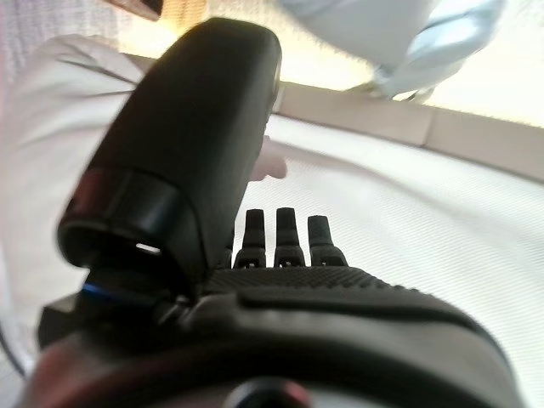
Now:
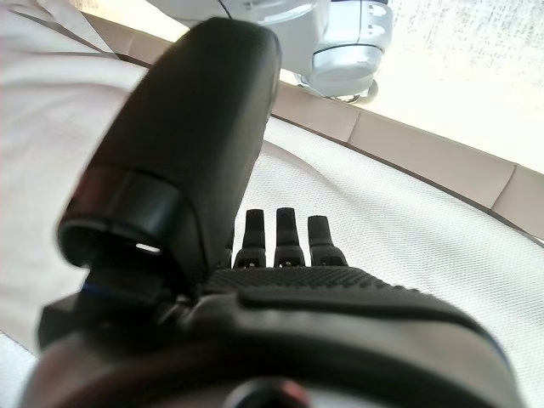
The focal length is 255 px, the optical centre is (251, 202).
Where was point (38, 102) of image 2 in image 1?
[91, 144]
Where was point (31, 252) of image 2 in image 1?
hidden
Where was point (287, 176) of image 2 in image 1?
[372, 192]
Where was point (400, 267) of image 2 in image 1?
out of view
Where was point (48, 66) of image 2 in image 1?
[97, 108]
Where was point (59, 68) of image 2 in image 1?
[108, 108]
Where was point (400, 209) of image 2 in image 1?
[523, 218]
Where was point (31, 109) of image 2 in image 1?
[85, 152]
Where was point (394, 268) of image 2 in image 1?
[537, 294]
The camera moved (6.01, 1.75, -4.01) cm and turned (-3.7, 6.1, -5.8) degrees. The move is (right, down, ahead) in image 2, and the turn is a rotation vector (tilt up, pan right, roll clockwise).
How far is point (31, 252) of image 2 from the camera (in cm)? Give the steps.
Same point in image 1: hidden, so can't triangulate
Depth: about 46.5 cm
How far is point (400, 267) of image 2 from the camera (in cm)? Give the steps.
Same point in image 1: out of view, so can't triangulate
Depth: about 30.7 cm
